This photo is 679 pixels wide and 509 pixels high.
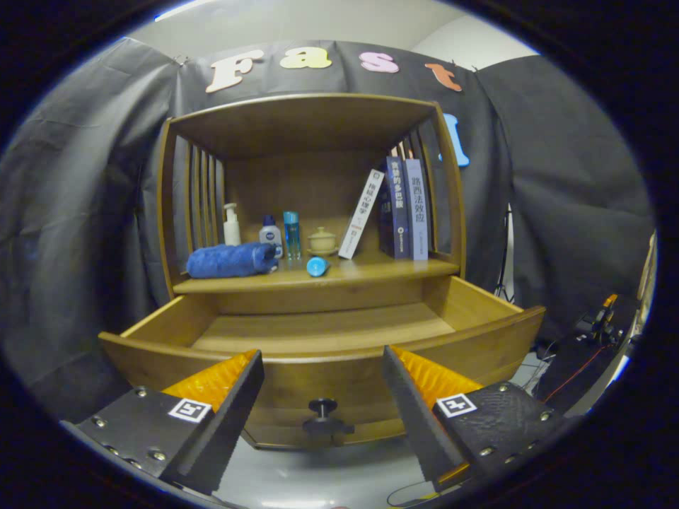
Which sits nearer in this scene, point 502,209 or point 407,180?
point 407,180

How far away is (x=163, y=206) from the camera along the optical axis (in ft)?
1.03

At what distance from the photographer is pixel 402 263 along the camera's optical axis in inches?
18.74

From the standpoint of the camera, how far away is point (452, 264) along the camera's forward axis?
1.359ft

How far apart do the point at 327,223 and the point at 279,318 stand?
370 millimetres

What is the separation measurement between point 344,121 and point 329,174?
0.25 metres

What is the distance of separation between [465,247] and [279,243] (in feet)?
1.53

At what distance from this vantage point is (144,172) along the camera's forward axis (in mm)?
578

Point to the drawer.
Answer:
(318, 353)

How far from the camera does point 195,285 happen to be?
36.5 cm

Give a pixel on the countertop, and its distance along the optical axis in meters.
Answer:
[375,272], 0.419 meters

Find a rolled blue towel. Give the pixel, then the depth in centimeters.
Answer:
(232, 260), 40.2 centimeters

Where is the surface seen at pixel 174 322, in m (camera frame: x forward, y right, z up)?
(0.300, -0.275, -0.129)

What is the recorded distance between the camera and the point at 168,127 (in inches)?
11.46

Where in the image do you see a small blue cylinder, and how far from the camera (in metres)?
(317, 266), 0.404 metres

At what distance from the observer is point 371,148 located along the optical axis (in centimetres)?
65.2

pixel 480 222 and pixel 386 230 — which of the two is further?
pixel 480 222

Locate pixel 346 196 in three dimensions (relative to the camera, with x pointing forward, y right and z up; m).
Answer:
(0.705, 0.025, 0.209)

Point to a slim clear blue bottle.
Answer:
(291,235)

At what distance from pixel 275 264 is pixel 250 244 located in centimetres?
9.2

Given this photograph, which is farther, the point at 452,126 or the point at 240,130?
the point at 452,126

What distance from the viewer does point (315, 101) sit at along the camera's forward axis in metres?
0.34

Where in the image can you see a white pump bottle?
(231, 226)
